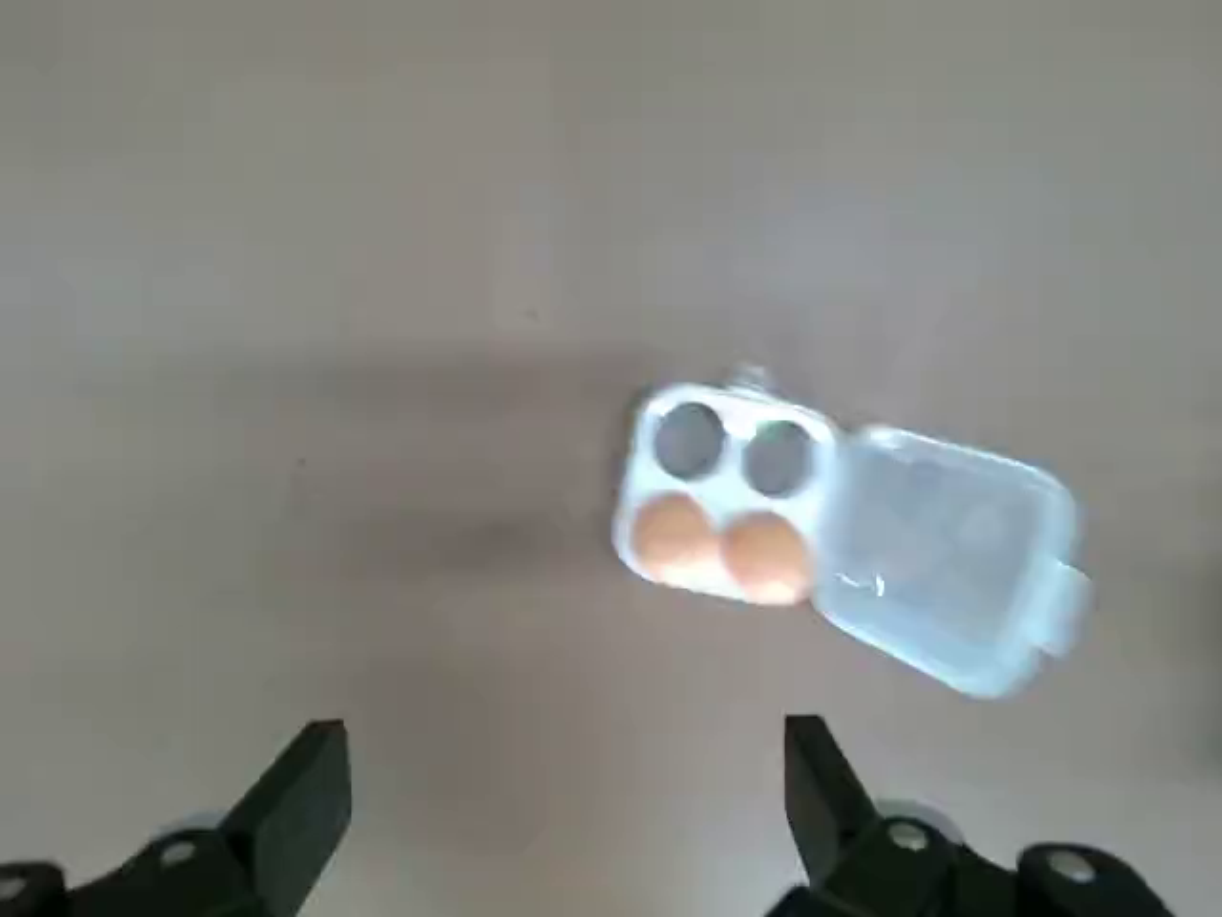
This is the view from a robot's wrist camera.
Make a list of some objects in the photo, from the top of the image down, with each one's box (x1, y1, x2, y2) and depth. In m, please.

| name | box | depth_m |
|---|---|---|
| clear plastic egg carton | [613, 371, 838, 604] | 0.375 |
| brown egg | [632, 493, 718, 585] | 0.361 |
| brown egg | [720, 512, 813, 606] | 0.361 |

